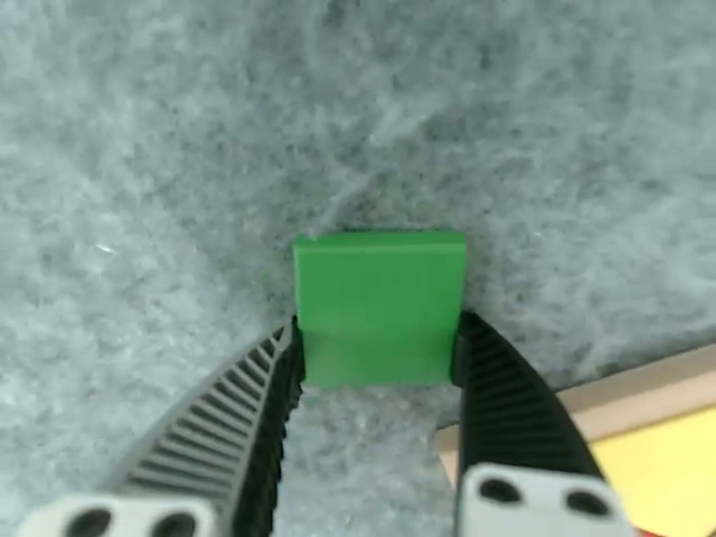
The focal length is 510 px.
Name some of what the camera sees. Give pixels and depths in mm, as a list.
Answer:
- green square (380, 280): 106 mm

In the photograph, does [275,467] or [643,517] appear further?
[643,517]

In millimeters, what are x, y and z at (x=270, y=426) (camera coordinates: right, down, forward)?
(-14, 30, 94)

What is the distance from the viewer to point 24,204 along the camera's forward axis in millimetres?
111

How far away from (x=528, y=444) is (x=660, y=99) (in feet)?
0.227

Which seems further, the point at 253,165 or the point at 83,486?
the point at 83,486

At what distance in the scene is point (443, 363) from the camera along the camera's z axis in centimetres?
11.6

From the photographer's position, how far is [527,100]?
9.9 centimetres

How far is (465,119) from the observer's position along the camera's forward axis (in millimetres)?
101

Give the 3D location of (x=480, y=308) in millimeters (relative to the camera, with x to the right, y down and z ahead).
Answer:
(31, 10, 119)

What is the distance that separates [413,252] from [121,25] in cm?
7.0

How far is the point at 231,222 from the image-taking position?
4.37 inches

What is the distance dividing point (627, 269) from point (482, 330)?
35 mm

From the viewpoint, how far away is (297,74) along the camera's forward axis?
9.8cm

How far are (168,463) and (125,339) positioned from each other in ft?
0.171

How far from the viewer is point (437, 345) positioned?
114mm

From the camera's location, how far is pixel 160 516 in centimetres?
7.0
